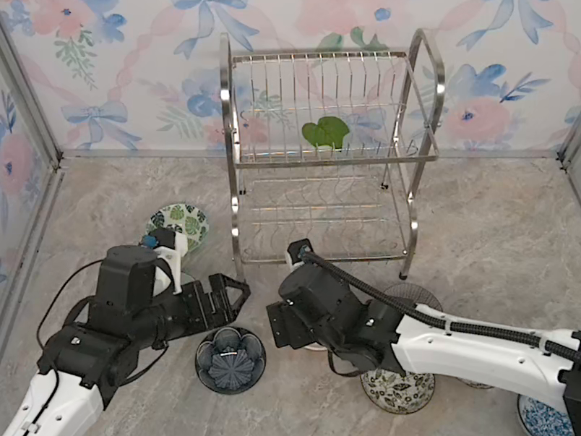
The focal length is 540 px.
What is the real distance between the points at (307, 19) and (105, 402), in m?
0.76
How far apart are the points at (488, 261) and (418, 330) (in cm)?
54.1
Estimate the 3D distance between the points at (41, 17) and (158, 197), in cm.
40.8
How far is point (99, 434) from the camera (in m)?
0.84
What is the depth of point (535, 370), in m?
0.49
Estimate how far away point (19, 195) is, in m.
1.14
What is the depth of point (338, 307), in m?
0.65
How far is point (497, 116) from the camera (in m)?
1.20
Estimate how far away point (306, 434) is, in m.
0.85
